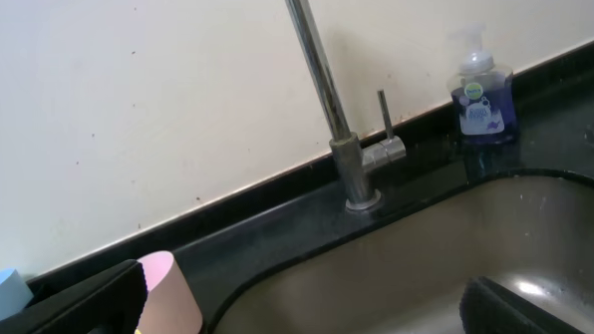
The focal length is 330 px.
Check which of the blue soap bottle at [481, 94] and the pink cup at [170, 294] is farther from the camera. the blue soap bottle
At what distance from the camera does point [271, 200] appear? 43.4 cm
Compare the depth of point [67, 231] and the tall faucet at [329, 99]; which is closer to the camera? the tall faucet at [329, 99]
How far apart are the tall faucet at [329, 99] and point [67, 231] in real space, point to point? 39.1 cm
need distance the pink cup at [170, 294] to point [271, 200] 18.6 cm
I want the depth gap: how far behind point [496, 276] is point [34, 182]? 6.3 cm
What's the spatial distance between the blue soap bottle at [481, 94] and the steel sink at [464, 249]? 17.7 cm
